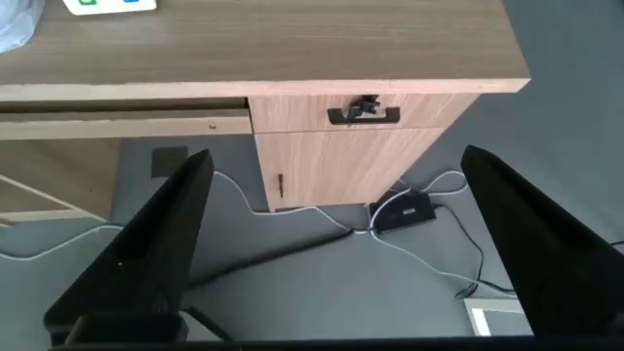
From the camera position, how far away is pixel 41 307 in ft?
2.776

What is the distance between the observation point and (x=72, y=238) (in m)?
0.887

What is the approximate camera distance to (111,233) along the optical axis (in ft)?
2.972

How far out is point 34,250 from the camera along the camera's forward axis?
86.7 centimetres
